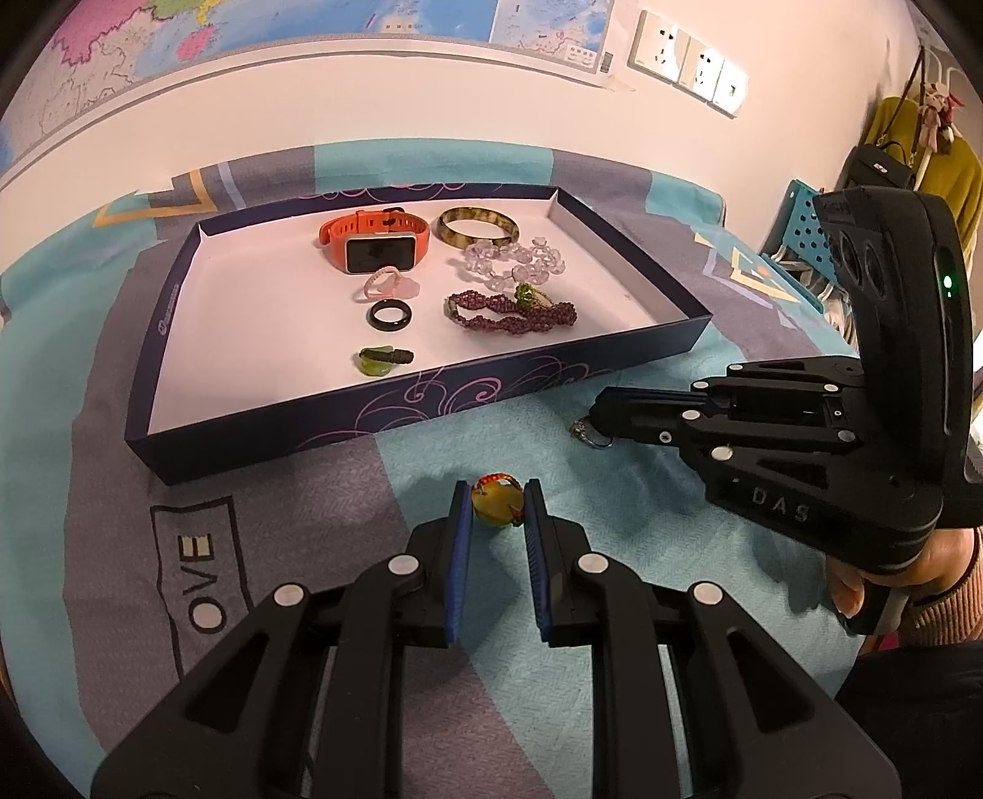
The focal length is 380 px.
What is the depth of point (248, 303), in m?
0.174
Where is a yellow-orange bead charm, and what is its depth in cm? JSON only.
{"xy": [496, 501], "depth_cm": 12.0}
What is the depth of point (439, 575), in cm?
7.7
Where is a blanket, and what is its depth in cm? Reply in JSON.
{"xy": [430, 707], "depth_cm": 8.5}
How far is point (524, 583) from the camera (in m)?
0.118
